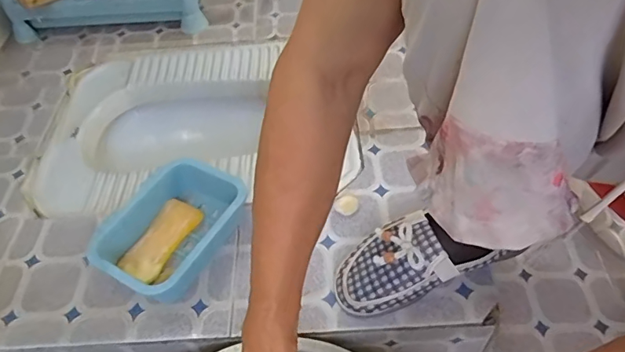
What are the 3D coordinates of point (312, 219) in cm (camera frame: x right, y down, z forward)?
(0.0, 3.4, 36.6)

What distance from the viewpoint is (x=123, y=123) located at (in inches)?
31.93

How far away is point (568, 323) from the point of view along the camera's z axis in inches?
24.26

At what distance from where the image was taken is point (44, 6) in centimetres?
88.1

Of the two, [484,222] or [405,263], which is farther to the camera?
[405,263]

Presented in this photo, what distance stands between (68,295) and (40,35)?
618 mm

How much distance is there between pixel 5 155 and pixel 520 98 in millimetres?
795

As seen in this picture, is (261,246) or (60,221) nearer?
(261,246)

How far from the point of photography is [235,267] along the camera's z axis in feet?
1.875

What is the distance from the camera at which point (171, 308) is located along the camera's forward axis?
0.545m

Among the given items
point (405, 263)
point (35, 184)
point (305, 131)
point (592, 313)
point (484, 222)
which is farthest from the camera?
point (35, 184)

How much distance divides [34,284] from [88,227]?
9.5cm

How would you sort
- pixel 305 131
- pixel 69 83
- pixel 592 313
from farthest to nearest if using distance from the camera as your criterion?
pixel 69 83 → pixel 592 313 → pixel 305 131

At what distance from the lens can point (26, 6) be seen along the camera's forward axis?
859 mm

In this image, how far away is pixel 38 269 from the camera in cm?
59.5

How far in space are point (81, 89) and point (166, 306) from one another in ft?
1.570

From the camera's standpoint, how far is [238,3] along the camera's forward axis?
0.982 m

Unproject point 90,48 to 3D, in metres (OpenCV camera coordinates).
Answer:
(-0.428, -0.246, 0.909)

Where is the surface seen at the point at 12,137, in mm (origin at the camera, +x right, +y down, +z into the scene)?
(-493, -63, 775)

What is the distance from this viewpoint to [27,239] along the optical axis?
2.063ft

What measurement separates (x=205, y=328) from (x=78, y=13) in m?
0.702

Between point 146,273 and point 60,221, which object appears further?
point 60,221

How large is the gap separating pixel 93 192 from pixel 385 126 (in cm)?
44.8
